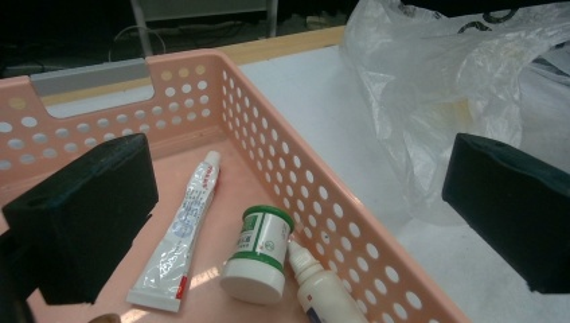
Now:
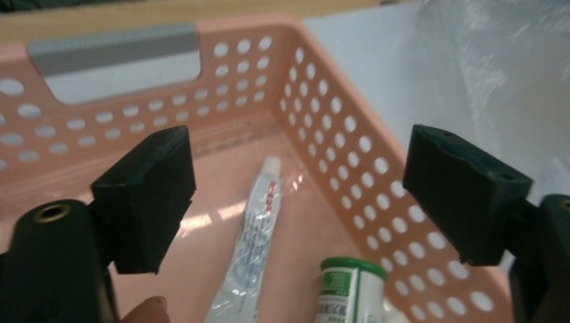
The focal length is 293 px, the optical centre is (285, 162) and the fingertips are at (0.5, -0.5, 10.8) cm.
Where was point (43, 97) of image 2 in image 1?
[39, 111]
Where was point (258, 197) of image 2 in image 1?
[198, 177]
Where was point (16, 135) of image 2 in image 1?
[19, 140]
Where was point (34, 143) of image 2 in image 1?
[32, 148]
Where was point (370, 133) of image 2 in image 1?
[276, 127]
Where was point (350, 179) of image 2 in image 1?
[266, 157]
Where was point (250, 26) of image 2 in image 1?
[186, 57]
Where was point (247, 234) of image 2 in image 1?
[187, 202]
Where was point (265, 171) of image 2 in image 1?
[205, 160]
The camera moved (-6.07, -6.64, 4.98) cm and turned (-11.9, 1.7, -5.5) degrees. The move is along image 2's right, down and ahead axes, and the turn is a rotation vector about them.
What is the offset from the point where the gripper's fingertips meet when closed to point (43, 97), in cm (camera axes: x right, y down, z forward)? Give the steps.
Same point in image 1: (39, 111)
Lens distortion: small
Corrected for the turn = (39, 111) rotated by (11.9, -1.7, 5.5) degrees = (15, 16)
Parallax in y = 16 − 97 = -81 px
Pixels from centre = 16 − 162 = -146 px
Depth = (focal length × move down − pixels from centre × move ahead) ÷ parallax = (293 × (-6.64) − (-146) × 4.98) ÷ (-81) = (-1945.52 − (-727.08)) ÷ (-81) = -1218.44 ÷ (-81) = 15.0 cm
Right of the camera = (x − centre x) × depth ÷ focal length = (43 − 285) × 15.0 ÷ 293 = -12.4 cm
Down from the camera = (y − centre y) × depth ÷ focal length = (97 − 162) × 15.0 ÷ 293 = -3.3 cm
From the fingertips = (right, down, depth) − fingertips = (-12.4, -3.3, 15.0) − (0.5, -0.5, 10.8) = (-12.9, -2.8, 4.2) cm
Between the fingers? no
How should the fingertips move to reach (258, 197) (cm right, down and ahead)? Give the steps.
Same point in image 1: (198, 177)
Lens distortion: small
Corrected for the turn = (198, 177) rotated by (11.9, -1.7, 5.5) degrees = (189, 107)
Parallax in y = 107 − 197 = -90 px
Pixels from centre = 107 − 162 = -55 px
Depth = (focal length × move down − pixels from centre × move ahead) ÷ parallax = (293 × (-6.64) − (-55) × 4.98) ÷ (-90) = (-1945.52 − (-273.9)) ÷ (-90) = -1671.62 ÷ (-90) = 18.6 cm
Right of the camera = (x − centre x) × depth ÷ focal length = (258 − 285) × 18.6 ÷ 293 = -1.7 cm
Down from the camera = (y − centre y) × depth ÷ focal length = (197 − 162) × 18.6 ÷ 293 = 2.2 cm
From the fingertips = (right, down, depth) − fingertips = (-1.7, 2.2, 18.6) − (0.5, -0.5, 10.8) = (-2.2, 2.7, 7.8) cm
Between the fingers? no
